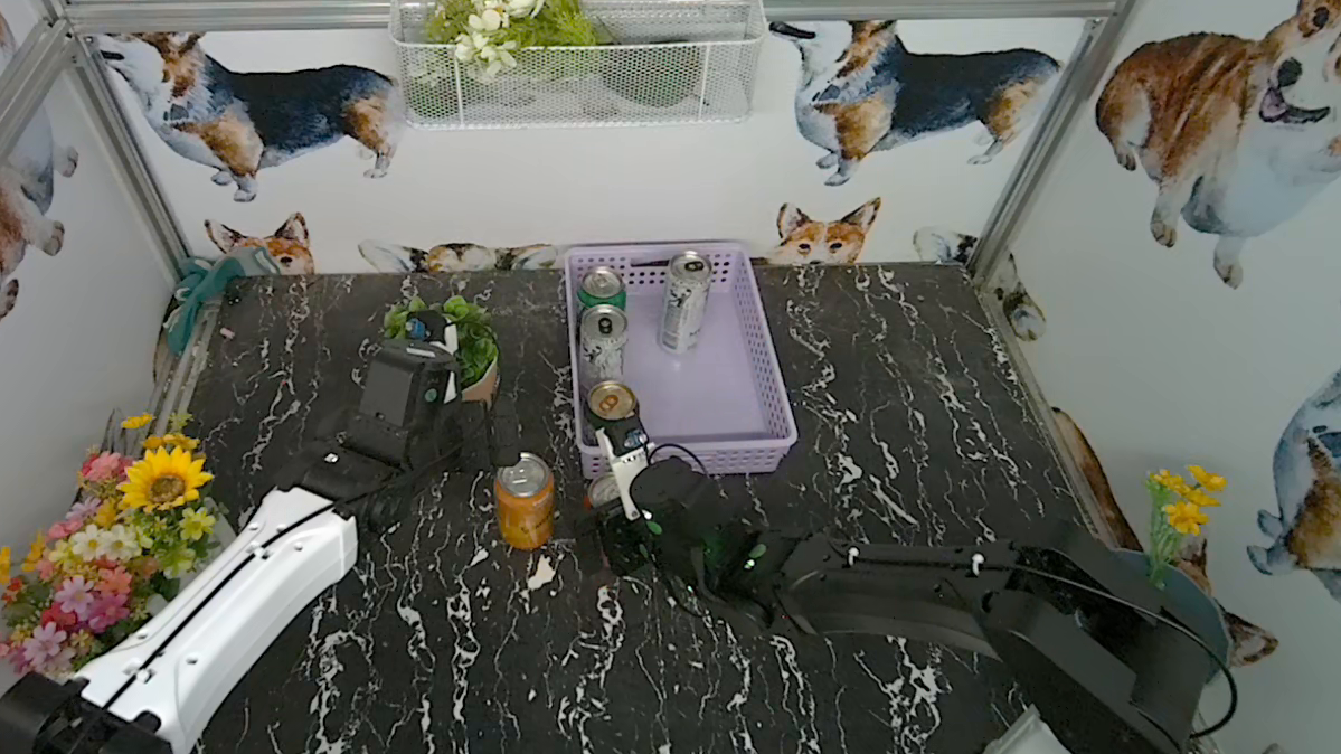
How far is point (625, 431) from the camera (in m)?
0.784
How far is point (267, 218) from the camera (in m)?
1.198
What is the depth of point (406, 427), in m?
0.635
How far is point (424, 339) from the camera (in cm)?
74.2
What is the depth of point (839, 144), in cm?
112.6
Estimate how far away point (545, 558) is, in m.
0.953
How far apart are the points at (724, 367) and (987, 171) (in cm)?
45.1
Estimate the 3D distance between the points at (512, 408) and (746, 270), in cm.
50.8
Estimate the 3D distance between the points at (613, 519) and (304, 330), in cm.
59.3
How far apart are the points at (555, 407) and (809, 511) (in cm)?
33.7
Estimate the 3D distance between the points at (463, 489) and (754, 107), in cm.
56.4
